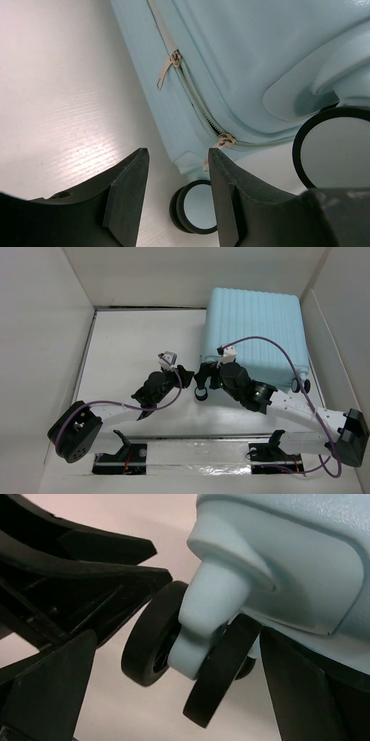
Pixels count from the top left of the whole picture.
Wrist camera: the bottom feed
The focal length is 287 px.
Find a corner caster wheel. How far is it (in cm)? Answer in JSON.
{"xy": [145, 640], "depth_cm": 11.8}
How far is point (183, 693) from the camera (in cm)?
32.4
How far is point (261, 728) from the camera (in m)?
0.286
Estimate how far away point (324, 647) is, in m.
0.110
